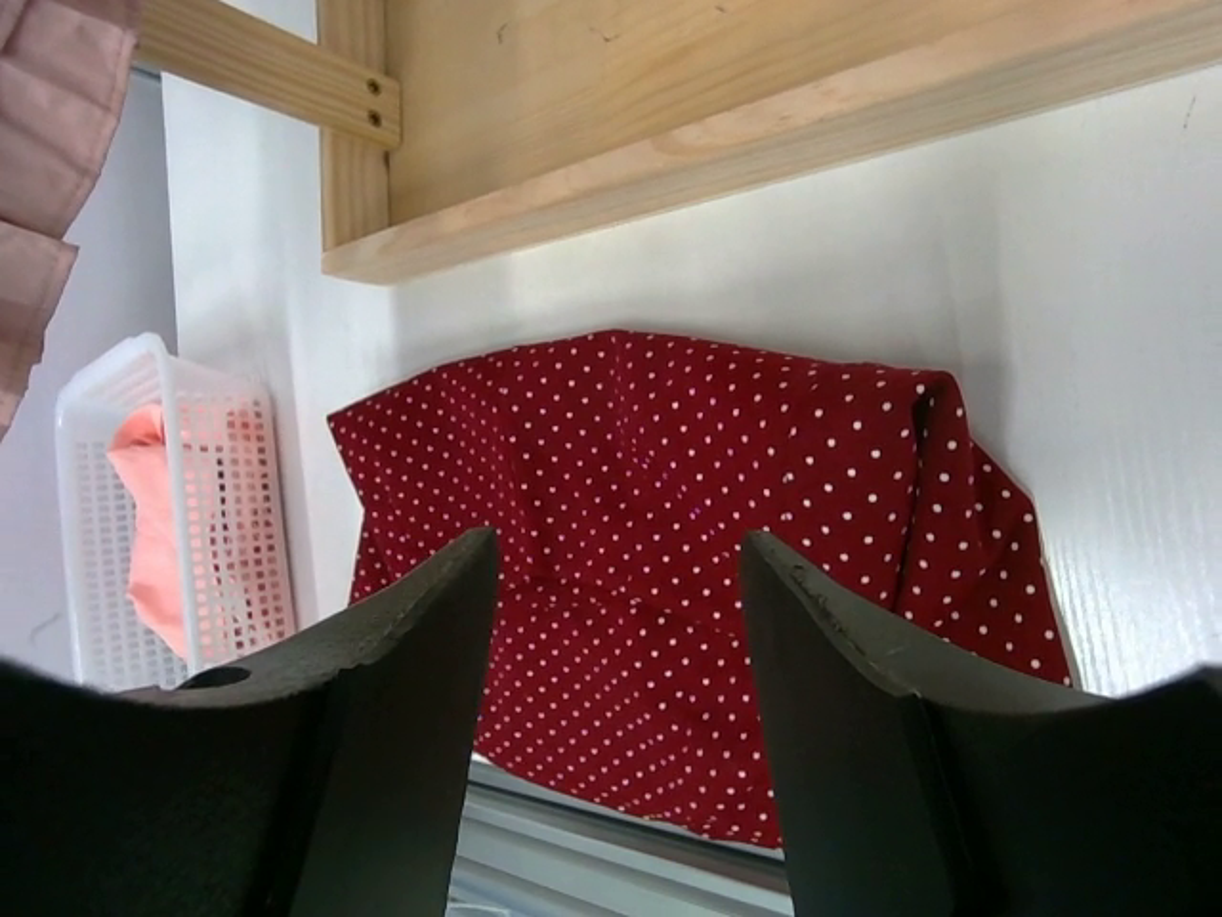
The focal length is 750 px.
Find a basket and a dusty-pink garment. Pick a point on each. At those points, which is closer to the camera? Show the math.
Basket: pixel (218, 415), depth ≈ 59.8 cm
Dusty-pink garment: pixel (138, 457), depth ≈ 67.2 cm
Comparison: 59.8 < 67.2
Closer: basket
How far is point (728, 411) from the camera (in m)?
0.34
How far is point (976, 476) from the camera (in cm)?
29.6
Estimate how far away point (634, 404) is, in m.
0.38
